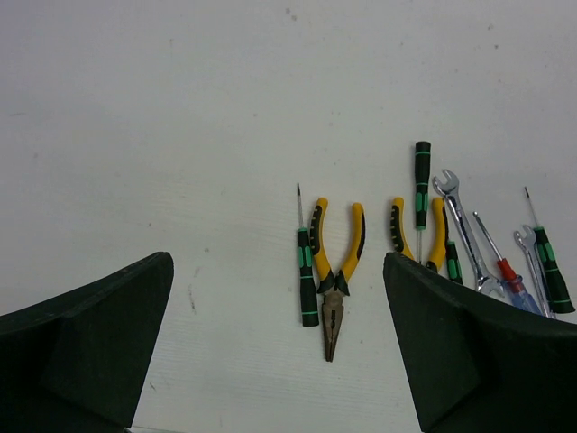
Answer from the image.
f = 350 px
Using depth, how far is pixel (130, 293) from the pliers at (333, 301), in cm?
Approximately 25.6 cm.
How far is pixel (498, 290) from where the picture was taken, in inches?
Somewhere near 14.9 in.
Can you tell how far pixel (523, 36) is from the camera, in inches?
17.5 in, roughly.
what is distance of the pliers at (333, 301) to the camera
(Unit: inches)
The depth is 13.5 in.
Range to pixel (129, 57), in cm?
The depth is 36.9 cm.
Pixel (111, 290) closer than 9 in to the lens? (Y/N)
Y
